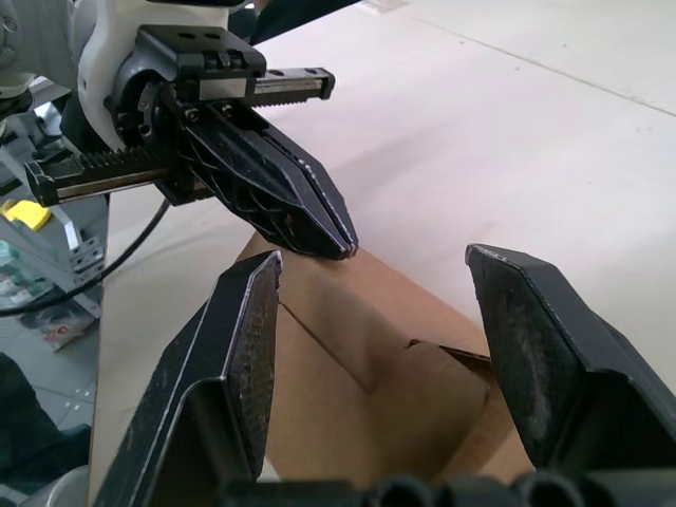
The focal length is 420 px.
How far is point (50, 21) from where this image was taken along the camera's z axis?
6.17 inches

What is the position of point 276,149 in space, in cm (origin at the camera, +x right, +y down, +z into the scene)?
(-2.0, -3.2, 13.3)

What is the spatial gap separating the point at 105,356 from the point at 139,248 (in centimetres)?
8.7

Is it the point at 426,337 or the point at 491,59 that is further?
the point at 491,59

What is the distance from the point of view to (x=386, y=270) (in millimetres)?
135

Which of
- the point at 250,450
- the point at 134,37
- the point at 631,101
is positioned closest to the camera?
the point at 250,450

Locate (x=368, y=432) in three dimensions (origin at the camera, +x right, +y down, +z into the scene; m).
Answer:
(0.007, 0.046, 0.104)

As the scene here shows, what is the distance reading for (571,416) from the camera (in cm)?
6.1

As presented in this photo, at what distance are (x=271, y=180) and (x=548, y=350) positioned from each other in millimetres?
88

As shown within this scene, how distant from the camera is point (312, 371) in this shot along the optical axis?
118 millimetres

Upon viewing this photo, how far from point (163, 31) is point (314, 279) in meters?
0.10

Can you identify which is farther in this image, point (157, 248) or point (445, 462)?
point (157, 248)

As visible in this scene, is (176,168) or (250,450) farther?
(176,168)

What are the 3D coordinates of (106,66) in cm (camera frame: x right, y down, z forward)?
(-7.8, -6.1, 13.6)

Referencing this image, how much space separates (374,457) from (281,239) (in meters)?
0.07

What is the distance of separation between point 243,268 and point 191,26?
0.352ft

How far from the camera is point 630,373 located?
5.7 centimetres

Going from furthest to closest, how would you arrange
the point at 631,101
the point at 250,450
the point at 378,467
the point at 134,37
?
the point at 631,101 → the point at 134,37 → the point at 378,467 → the point at 250,450

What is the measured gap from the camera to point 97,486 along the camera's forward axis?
190 millimetres

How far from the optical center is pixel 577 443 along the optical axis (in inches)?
2.47

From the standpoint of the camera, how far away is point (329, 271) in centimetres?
12.3

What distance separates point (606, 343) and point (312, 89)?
15.8cm

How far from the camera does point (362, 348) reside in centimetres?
11.1
